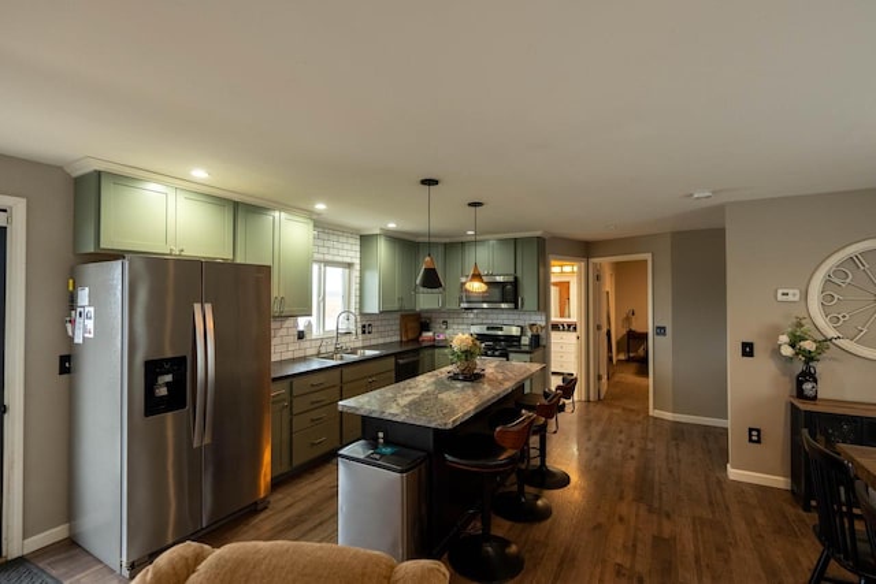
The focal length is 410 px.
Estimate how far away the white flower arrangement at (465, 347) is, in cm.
320.5
